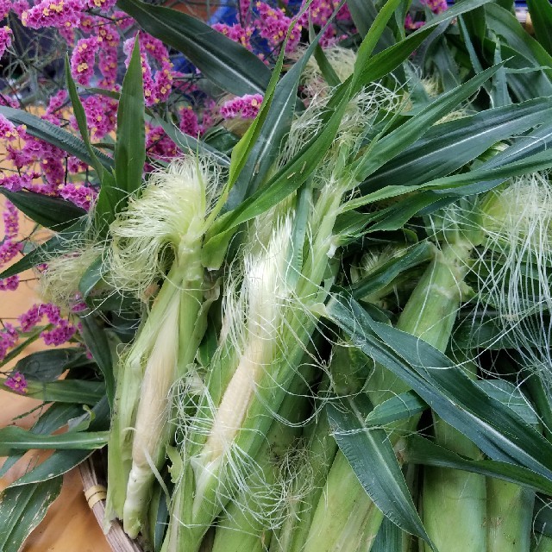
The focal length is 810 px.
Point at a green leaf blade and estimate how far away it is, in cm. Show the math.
Position in the image: (374, 464)
Endpoints: (329, 402), (426, 542)
Span in pixels = √((426 - 329)² + (542 - 402)²) = 170 px
Actual span ≈ 8.4 cm
Depth = focal length × actual span / span in pixels = 810 × 8.4 / 170 = 40.0 cm
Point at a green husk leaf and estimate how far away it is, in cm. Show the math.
Position in the image: (272, 130)
Endpoints: (234, 208), (330, 18)
Span in pixels = √((330 - 234)² + (208 - 18)²) = 213 px
Actual span ≈ 12.4 cm
Depth = focal length × actual span / span in pixels = 810 × 12.4 / 213 = 47.2 cm
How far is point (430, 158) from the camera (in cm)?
45.1
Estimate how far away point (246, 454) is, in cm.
41.8
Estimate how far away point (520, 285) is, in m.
0.45
